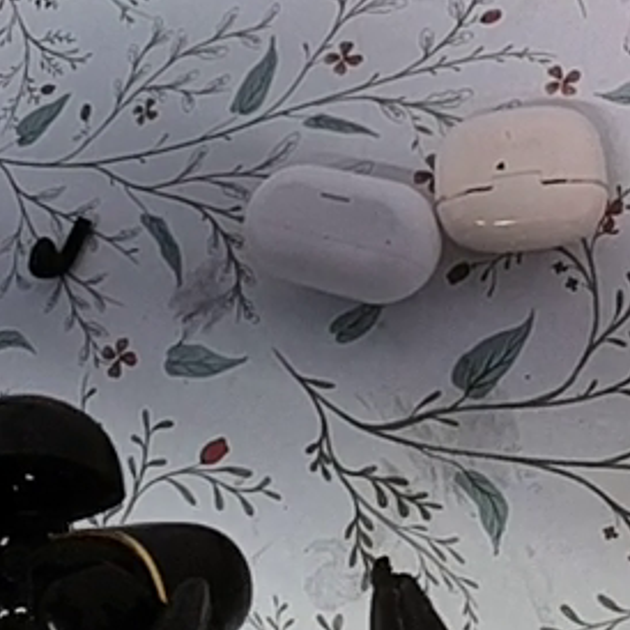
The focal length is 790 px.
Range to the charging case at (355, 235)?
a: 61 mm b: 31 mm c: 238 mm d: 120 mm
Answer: c
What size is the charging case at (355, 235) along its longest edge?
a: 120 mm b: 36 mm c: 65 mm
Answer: c
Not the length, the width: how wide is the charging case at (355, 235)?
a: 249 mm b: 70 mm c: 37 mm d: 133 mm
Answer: c
